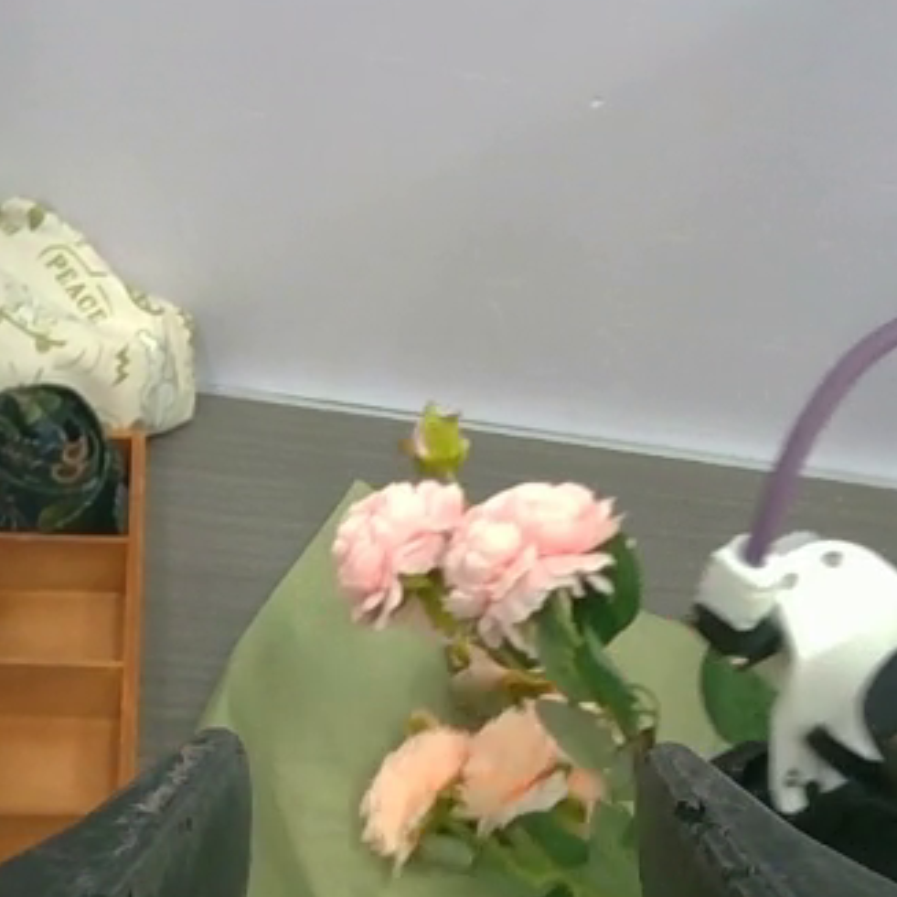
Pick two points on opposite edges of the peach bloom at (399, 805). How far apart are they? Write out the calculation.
True size ~ 7.0 cm
Edge pixels: (373, 848), (447, 727)
Apparent size = sqrt((447 - 373)**2 + (848 - 727)**2) = 142 px
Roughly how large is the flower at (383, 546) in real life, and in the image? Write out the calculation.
True size ~ 5.9 cm
Edge pixels: (343, 593), (439, 484)
Apparent size = sqrt((439 - 343)**2 + (593 - 484)**2) = 145 px
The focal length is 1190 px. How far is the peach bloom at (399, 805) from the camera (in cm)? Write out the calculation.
Depth = focal length * true size / apparent size = 1190 * 7.0 / 142 = 58.7 cm
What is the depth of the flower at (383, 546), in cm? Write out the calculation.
Depth = focal length * true size / apparent size = 1190 * 5.9 / 145 = 48.4 cm
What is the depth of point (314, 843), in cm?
59.4
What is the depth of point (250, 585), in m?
0.70
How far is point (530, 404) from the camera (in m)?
0.85
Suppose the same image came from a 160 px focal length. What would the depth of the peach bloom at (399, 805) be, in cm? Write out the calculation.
Depth = focal length * true size / apparent size = 160 * 7.0 / 142 = 7.9 cm
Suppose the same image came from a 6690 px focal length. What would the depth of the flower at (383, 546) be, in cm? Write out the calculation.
Depth = focal length * true size / apparent size = 6690 * 5.9 / 145 = 272.2 cm
